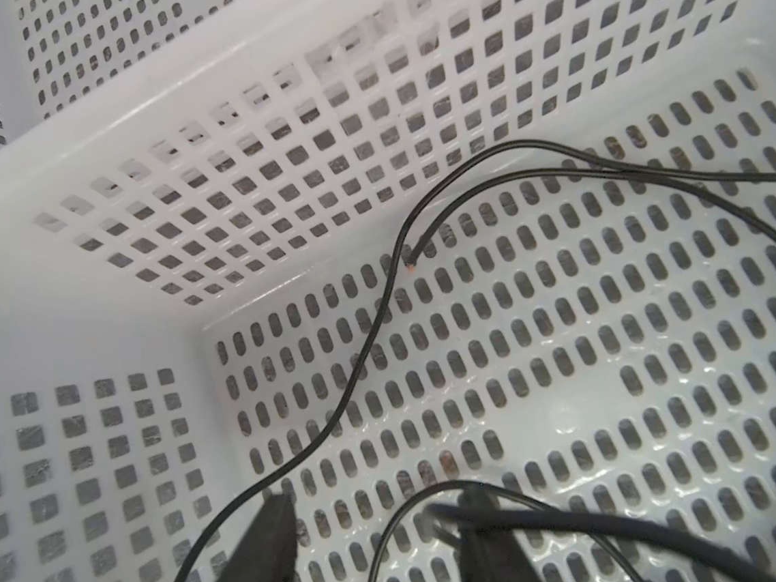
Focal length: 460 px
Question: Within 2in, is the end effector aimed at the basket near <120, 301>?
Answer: No.

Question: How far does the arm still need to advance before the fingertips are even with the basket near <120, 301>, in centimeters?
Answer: 9.2cm.

